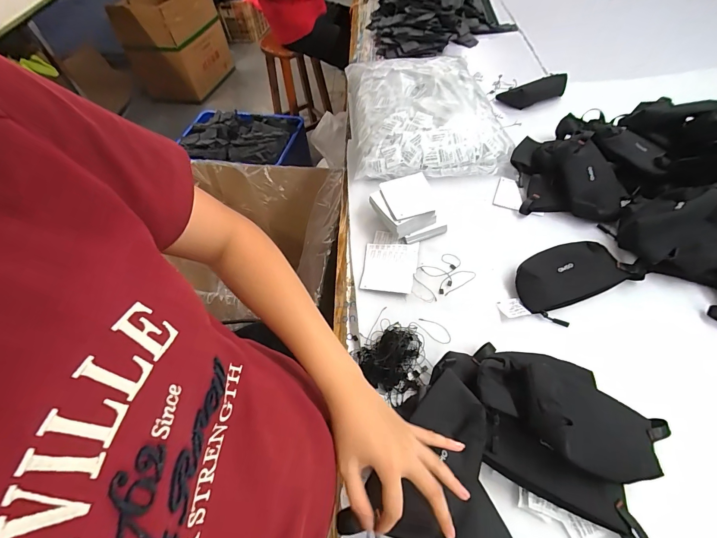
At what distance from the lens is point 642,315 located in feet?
1.895

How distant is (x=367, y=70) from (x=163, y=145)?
84.5 centimetres

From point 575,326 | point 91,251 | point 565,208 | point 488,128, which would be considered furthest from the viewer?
point 488,128

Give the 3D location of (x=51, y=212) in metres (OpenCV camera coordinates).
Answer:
(-0.144, -0.027, 0.160)

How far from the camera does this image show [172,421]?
0.590 ft

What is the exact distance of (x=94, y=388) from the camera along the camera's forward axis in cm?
15.5

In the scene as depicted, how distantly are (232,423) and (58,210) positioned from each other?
0.550ft

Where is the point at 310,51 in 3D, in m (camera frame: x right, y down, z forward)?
(-0.232, -1.057, 1.662)

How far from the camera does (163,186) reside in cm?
25.0

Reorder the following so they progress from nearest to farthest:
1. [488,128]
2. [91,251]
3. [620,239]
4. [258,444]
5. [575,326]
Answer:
[91,251] < [258,444] < [575,326] < [620,239] < [488,128]

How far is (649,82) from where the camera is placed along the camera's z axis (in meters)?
1.057

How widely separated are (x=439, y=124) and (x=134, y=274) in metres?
0.744

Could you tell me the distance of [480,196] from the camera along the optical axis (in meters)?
0.750

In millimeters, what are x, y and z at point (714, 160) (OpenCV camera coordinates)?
(658, -201, 632)

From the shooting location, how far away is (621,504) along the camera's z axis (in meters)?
0.404

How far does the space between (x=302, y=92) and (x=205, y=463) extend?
7.560 ft

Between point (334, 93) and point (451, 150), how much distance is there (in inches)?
83.61

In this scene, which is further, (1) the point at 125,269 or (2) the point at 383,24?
(2) the point at 383,24

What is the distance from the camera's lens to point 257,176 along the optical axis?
111.4 cm

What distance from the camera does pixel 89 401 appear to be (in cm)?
15.3

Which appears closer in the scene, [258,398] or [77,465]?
[77,465]

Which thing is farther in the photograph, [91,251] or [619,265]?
[619,265]

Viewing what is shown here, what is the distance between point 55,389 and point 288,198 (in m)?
1.013
